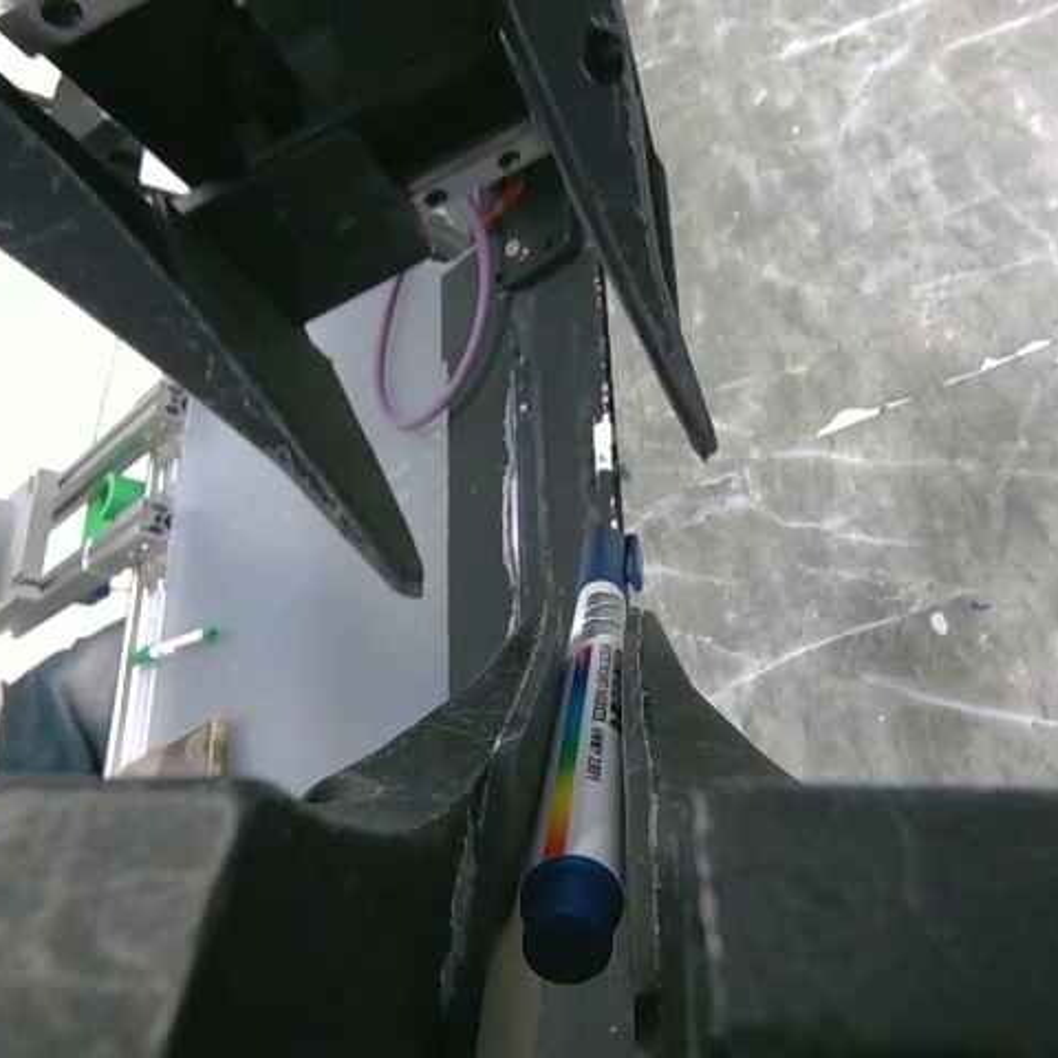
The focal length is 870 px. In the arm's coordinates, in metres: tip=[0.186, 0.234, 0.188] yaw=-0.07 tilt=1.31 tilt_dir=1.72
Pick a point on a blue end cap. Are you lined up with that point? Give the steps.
Blue end cap: pixel (571, 893)
Going straight down, the gripper lands at: (969, 732)
Error right in the image ≈ 0.031 m, ignoring height (the point only appears left of the landing spot because of the viewpoint)
Error up in the image ≈ -0.039 m
Image right, in the arm's axes = (cos(yaw), sin(yaw)) = (cos(-0.07), sin(-0.07)) = (0.998, -0.070)
Image up, in the arm's axes = (-sin(yaw), cos(yaw)) = (0.070, 0.998)
Move = error right · image right + error up · image up = 0.031 · (0.998, -0.070) + (-0.039) · (0.070, 0.998) = (0.028, -0.041) m
Goal = tip + move = (0.186, 0.234) + (0.028, -0.041) = (0.214, 0.193) m
Distance to move = √(0.028² + (-0.041)²) = 0.050 m
Lined up (within 0.02 m)? 0.050 ≥ 0.02, so no
